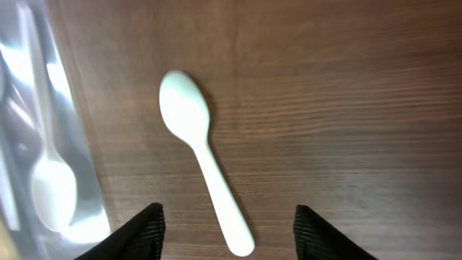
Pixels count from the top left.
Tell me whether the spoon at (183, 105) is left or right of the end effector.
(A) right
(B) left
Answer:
B
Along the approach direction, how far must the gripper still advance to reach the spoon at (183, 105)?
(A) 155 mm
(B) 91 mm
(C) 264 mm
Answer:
B
